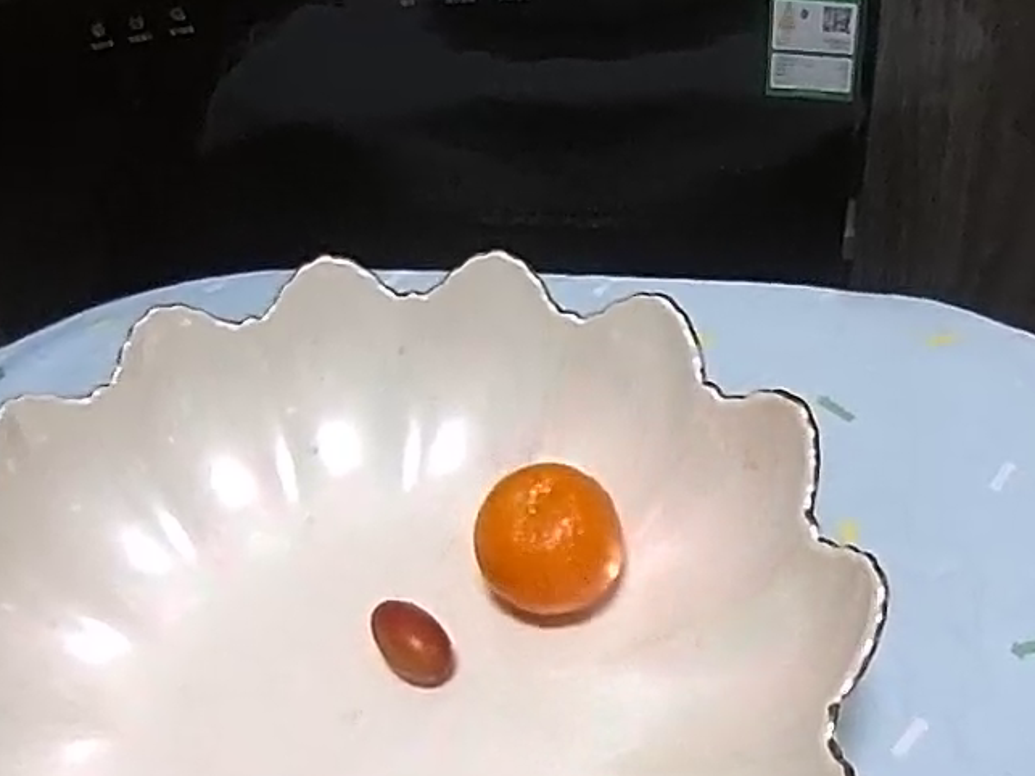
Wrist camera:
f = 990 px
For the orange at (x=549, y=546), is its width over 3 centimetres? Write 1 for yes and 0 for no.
1

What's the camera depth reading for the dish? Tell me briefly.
About 29.8 centimetres.

